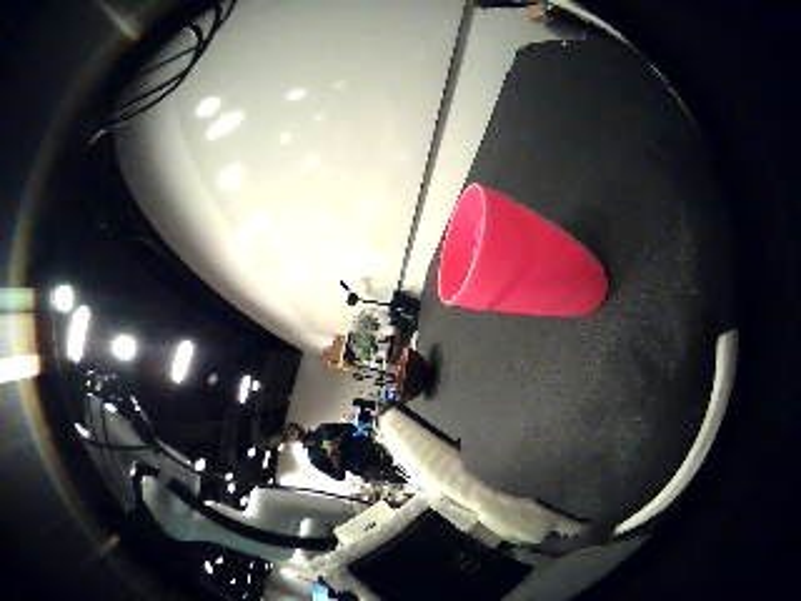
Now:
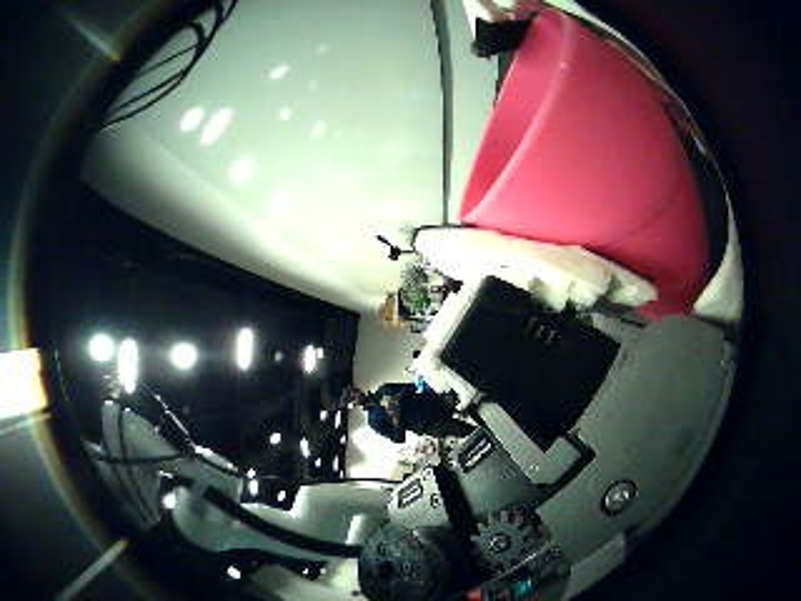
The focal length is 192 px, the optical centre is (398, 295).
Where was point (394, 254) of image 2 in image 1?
[351, 300]
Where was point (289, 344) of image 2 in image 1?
[226, 369]
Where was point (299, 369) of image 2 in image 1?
[231, 398]
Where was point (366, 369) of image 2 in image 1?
[303, 410]
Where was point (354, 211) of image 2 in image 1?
[323, 255]
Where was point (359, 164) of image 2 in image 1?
[339, 217]
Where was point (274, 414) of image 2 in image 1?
[199, 440]
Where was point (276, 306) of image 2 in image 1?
[221, 326]
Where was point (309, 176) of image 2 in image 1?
[293, 214]
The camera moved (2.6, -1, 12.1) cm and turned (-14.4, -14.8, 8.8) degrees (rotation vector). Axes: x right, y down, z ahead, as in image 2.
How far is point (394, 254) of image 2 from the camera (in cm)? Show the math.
Same point in image 1: (351, 300)
Lens distortion: small
With the camera's turn undone = (351, 300) rotated by (14.4, 14.8, -8.8) degrees = (399, 255)
Parallax in x = 399 - 394 = 5 px, too small to triangulate
Depth by eye ≈ 134.4 cm
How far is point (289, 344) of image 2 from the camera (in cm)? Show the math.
Same point in image 1: (226, 369)
Lens distortion: too large to triangulate
Depth by eye ≈ 381.7 cm
